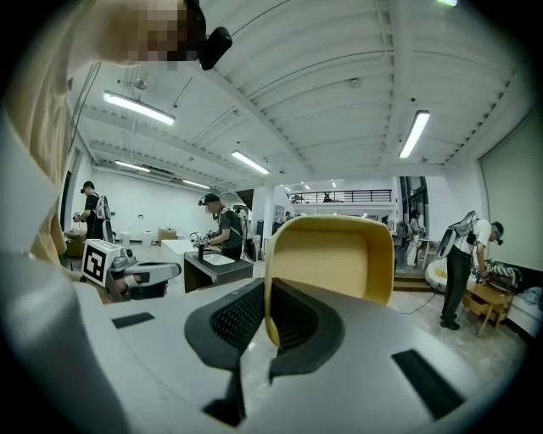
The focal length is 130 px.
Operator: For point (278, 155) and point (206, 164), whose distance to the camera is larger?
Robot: point (206, 164)
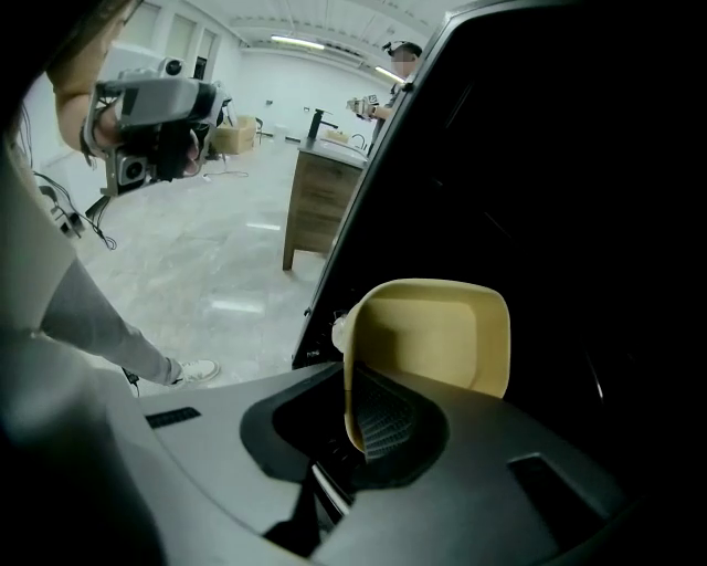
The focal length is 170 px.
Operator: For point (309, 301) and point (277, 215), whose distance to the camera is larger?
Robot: point (277, 215)
